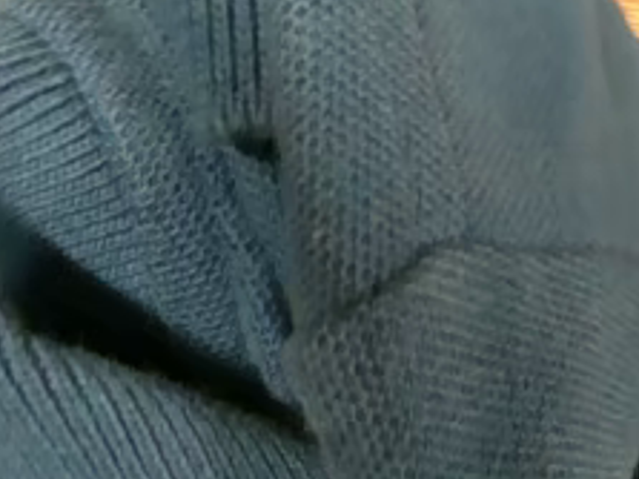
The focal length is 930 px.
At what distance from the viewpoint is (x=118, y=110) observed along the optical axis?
0.106 meters

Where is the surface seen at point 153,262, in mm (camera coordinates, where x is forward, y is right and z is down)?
(109, -18, 3)

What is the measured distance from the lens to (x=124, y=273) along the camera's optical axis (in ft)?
0.362

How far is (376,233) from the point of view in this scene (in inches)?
3.65

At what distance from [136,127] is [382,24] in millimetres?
30

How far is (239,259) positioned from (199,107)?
0.057 feet

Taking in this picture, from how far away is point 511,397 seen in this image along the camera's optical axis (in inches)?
3.48

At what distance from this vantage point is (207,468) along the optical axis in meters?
0.104

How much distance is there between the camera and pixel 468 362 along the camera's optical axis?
0.088m

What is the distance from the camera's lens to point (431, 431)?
0.084m

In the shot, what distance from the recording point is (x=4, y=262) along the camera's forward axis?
0.357 ft

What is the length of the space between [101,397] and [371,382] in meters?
0.033

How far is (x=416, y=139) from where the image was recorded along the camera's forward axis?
0.095 metres

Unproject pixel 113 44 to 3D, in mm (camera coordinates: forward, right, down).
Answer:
(107, -22, -21)

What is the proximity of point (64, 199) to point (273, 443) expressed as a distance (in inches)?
1.40

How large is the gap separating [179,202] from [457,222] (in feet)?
0.105

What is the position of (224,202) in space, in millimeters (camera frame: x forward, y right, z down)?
(107, -10, -4)
